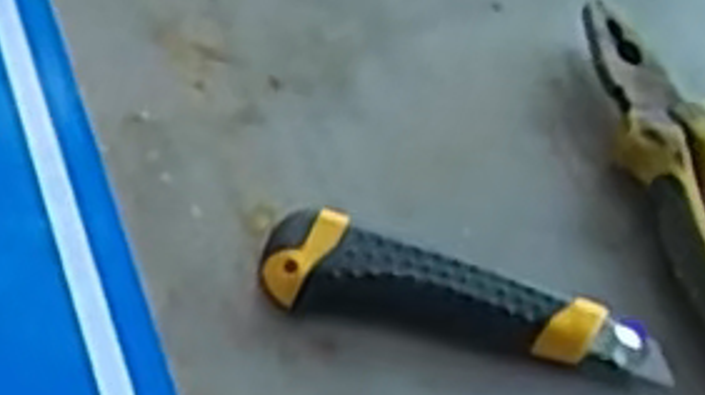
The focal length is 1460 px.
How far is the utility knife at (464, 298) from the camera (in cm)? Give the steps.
Edge pixels: (257, 272), (664, 355)
Real span across the view ≈ 16.6 cm
Apparent span = √((664 - 257)² + (355 - 272)²) = 415 px
Depth = focal length × real span / apparent span = 1460 × 16.6 / 415 = 58.4 cm
